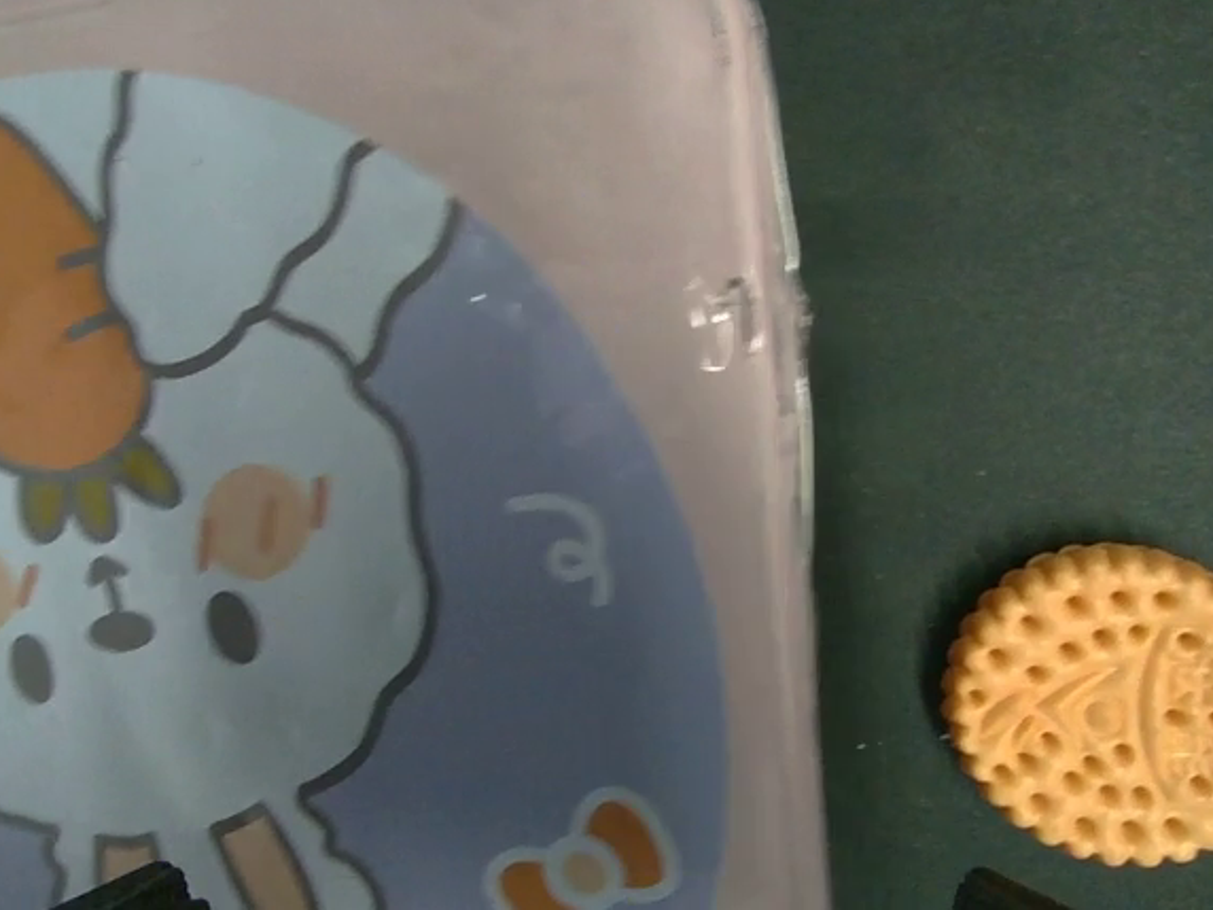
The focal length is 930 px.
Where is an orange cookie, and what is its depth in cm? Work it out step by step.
Pixel: (1122, 681)
Endpoints: (1054, 845), (1195, 563)
Span in the image = √((1195 − 1054)² + (845 − 563)²) = 315 px
True span ≈ 4.8 cm
Depth = focal length × true span / span in the image = 930 × 4.8 / 315 = 14.2 cm
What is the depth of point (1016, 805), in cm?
14.0
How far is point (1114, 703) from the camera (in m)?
0.14
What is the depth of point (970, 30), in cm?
13.9
